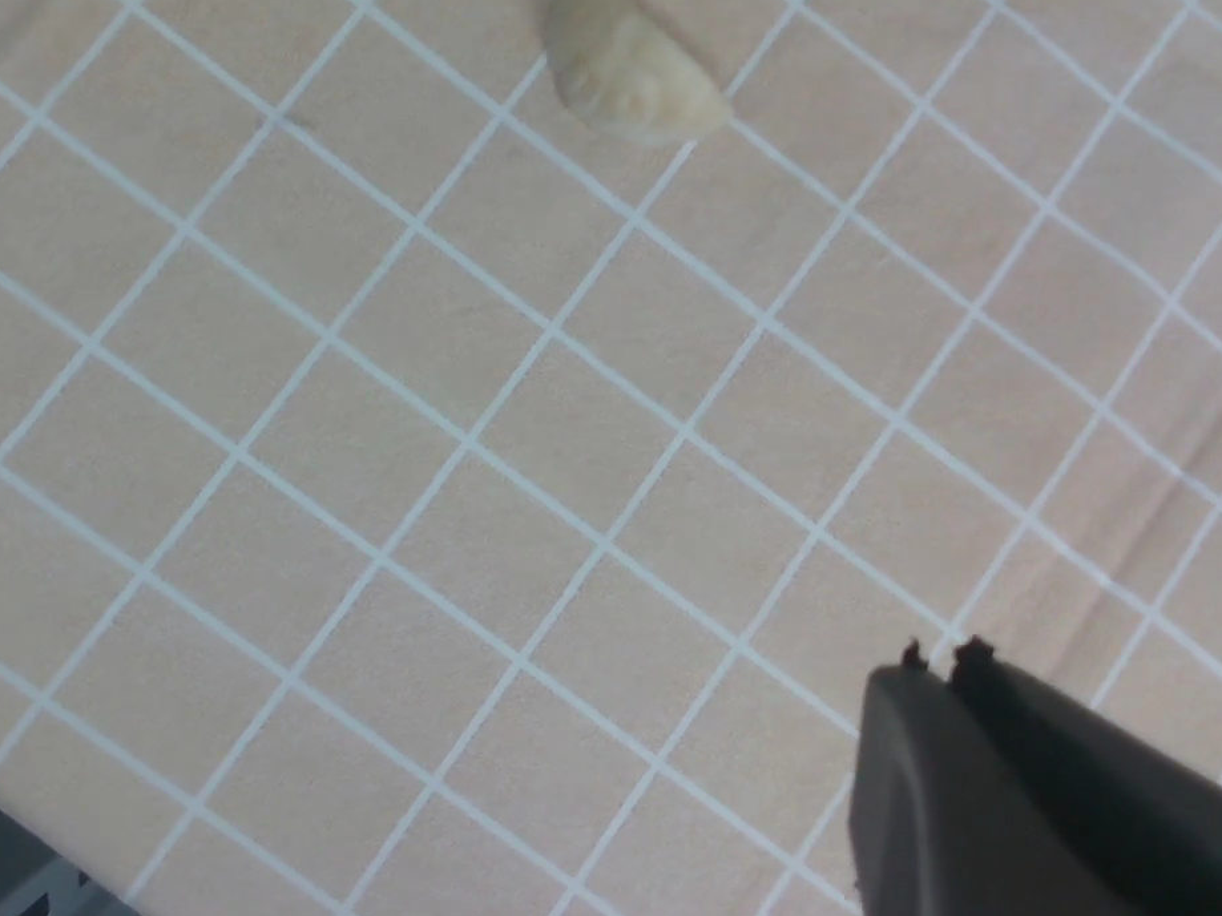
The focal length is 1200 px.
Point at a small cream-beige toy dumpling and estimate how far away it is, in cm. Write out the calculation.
Position in the image: (637, 88)
Endpoints: (575, 115), (658, 27)
Size in the image = √((658 - 575)² + (115 - 27)²) = 121 px
Real size ≈ 3.6 cm
Distance from the camera = focal length × real size / size in the image = 1200 × 3.6 / 121 = 35.7 cm
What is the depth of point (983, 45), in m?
0.36
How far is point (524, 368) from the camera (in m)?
0.34
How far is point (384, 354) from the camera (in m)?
0.33
